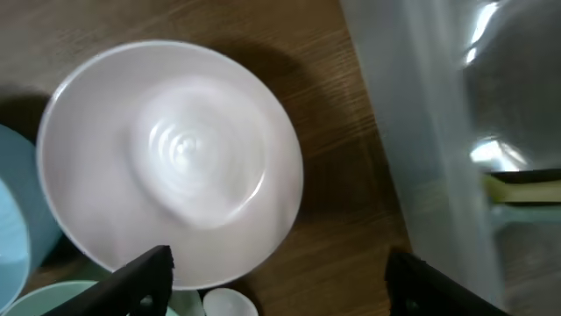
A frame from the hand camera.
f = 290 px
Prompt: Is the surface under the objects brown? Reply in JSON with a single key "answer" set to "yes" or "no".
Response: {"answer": "yes"}

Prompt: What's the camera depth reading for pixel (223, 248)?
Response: approximately 0.166 m

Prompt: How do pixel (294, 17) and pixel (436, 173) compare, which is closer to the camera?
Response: pixel (294, 17)

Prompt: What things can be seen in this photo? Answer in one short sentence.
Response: There is a pale round dish, part of a blue rounded item, part of a green rounded item, a small white rounded object, a grey bin with long thin items in it, a brown wooden surface and two black gripper fingers.

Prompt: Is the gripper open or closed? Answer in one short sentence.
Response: The gripper is open.

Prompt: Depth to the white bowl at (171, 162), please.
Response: approximately 0.177 m

